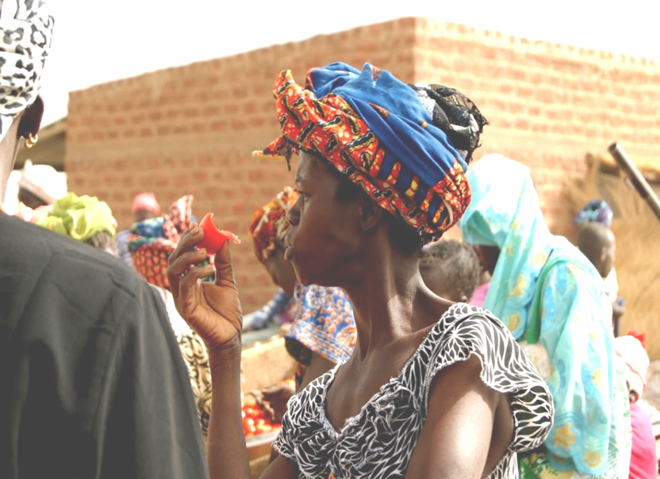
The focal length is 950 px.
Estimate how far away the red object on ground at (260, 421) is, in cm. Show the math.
Edges: (242, 423), (280, 423)
Physical size ≈ 20.9 cm
Size in pixels = 280 − 242 = 38 px
Depth = focal length × physical size / size in pixels = 950 × 20.9 / 38 = 522.5 cm
